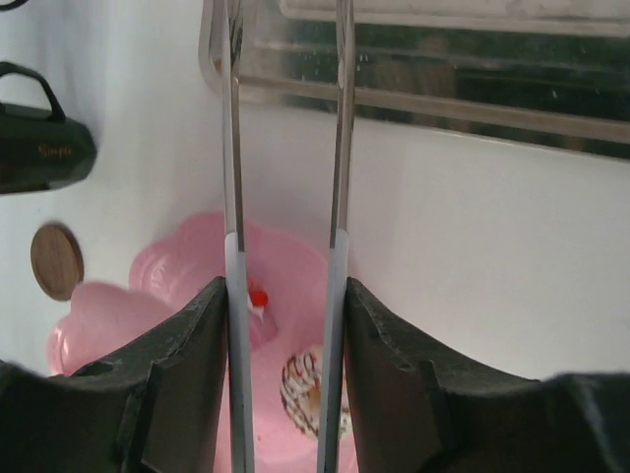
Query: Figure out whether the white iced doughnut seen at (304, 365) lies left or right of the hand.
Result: right
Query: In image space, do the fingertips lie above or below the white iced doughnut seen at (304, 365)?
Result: above
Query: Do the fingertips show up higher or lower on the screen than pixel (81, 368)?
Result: higher
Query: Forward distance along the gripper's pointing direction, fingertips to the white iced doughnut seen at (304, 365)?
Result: 1.6 inches
